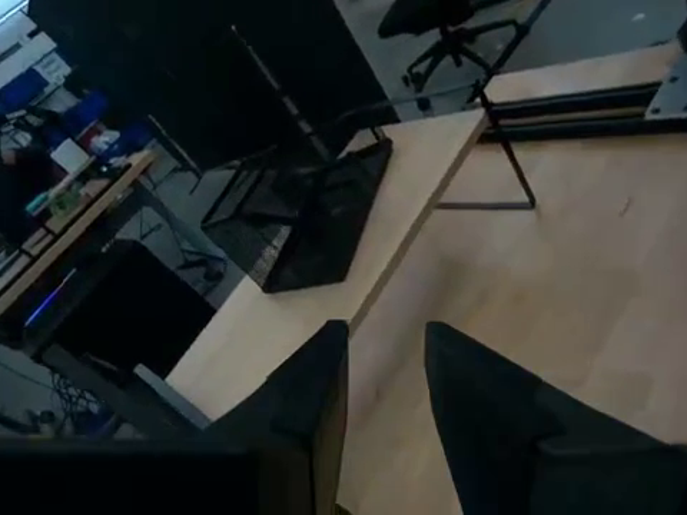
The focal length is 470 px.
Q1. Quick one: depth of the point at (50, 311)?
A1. 2015 mm or so.

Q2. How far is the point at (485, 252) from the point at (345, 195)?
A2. Roughly 190 mm.

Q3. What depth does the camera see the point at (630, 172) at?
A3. It's 520 mm away.

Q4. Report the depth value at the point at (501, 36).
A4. Approximately 2532 mm.

